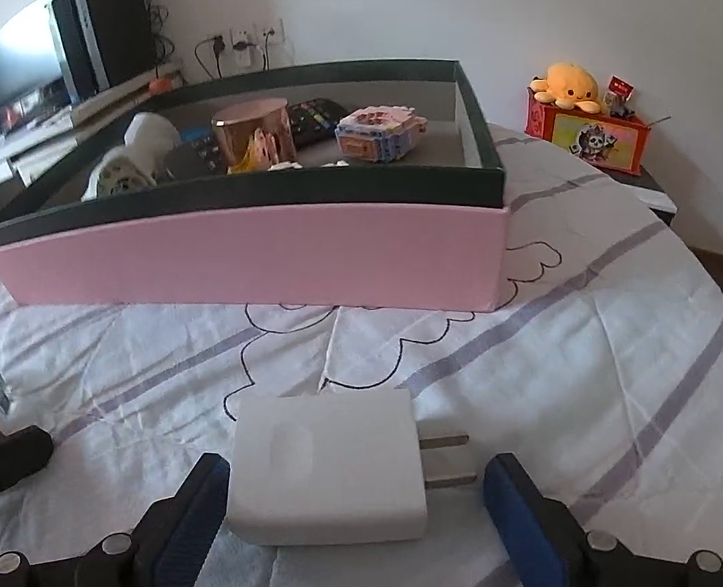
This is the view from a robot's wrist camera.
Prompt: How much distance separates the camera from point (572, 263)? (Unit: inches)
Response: about 6.9 inches

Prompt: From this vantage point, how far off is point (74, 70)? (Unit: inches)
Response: about 32.7 inches

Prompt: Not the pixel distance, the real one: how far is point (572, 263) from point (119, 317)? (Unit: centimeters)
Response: about 21.4 centimeters

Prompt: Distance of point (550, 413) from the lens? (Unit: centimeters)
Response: about 11.8 centimeters

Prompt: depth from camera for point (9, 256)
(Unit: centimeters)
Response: about 17.0 centimeters

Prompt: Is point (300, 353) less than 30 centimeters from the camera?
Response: yep

